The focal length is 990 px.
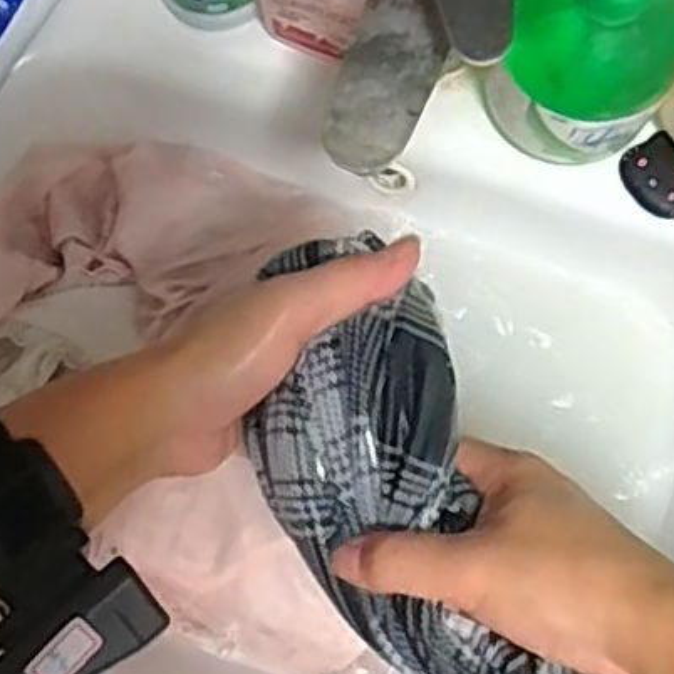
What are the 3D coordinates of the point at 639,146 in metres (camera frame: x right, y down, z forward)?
(0.153, -0.097, 0.505)

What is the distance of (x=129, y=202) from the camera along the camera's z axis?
0.562m

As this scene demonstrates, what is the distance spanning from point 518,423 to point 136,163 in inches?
10.31

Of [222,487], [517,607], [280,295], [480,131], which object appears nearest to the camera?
[517,607]

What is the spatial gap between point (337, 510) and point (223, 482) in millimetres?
144

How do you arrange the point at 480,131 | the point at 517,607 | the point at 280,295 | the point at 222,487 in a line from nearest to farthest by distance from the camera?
1. the point at 517,607
2. the point at 280,295
3. the point at 222,487
4. the point at 480,131

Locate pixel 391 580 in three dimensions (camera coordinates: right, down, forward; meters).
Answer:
(0.018, 0.083, 0.343)

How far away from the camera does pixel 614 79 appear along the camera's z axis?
1.643 ft

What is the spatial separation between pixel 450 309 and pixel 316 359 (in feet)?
0.667

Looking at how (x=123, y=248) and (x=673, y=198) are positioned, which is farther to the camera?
(x=123, y=248)

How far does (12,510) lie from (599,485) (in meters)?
0.328

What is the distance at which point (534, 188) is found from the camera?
548mm

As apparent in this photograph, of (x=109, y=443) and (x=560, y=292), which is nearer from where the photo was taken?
(x=109, y=443)

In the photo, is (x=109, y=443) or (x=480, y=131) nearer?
(x=109, y=443)

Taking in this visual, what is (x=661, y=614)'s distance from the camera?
0.304 m

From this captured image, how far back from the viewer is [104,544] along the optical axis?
490 millimetres

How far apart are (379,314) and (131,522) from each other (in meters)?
0.197

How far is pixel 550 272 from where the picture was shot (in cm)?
55.3

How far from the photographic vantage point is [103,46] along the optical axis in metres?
0.544

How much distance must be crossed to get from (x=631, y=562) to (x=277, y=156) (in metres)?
0.325

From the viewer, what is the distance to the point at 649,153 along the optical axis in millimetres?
503

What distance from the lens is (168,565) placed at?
490 millimetres

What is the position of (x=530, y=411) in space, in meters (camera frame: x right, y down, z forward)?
(0.106, 0.040, 0.551)
